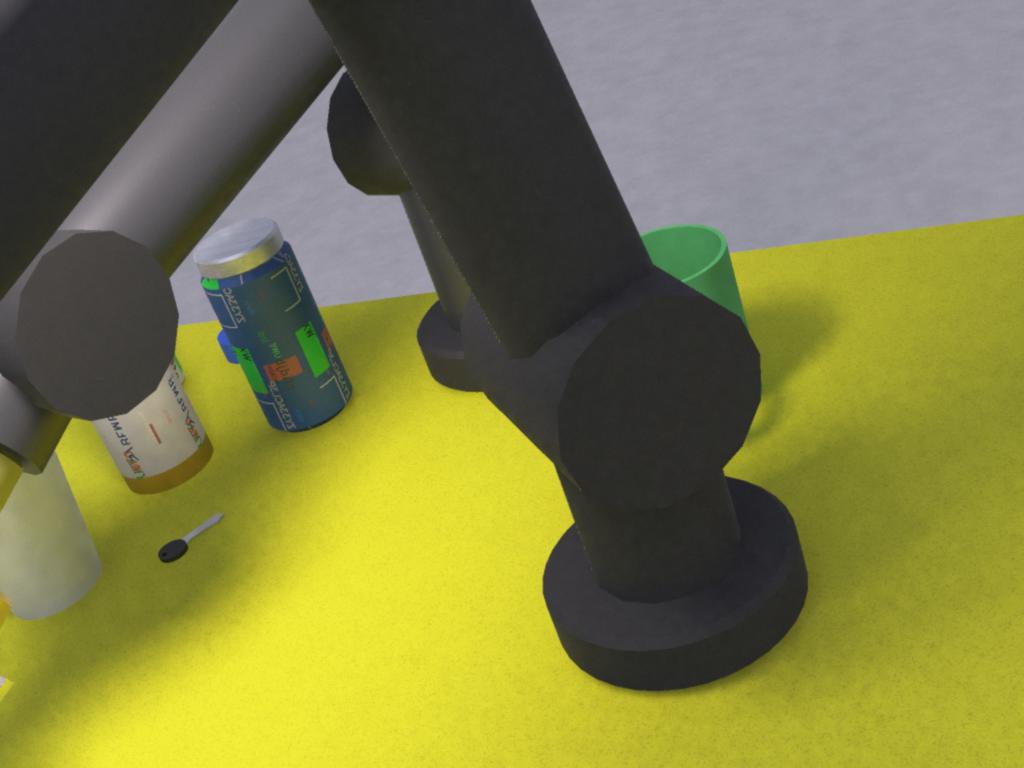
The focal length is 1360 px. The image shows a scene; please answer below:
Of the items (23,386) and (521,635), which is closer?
(23,386)

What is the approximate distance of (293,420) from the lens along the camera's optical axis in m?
0.97

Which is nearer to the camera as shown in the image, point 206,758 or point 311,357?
point 206,758

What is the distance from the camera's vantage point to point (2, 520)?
0.83 meters

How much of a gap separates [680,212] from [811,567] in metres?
1.89

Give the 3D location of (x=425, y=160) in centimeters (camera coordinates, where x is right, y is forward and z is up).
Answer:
(-3.4, 53.5, 8.8)

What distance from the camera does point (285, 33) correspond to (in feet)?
2.48

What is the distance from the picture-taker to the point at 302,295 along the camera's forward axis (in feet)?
3.08

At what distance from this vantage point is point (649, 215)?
2.56 m

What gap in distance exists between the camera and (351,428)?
37.80 inches

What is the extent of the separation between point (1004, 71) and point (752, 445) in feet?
6.84

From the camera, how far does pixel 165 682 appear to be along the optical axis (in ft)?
2.56

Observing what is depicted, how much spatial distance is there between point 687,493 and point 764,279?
0.38 meters

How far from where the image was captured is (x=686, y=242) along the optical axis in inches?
32.96

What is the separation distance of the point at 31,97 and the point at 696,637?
1.282 feet

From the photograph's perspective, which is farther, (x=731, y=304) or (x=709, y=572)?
(x=731, y=304)

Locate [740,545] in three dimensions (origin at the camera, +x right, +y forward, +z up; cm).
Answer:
(11.4, 67.5, -8.0)

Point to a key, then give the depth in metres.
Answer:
(182, 544), 0.894 metres
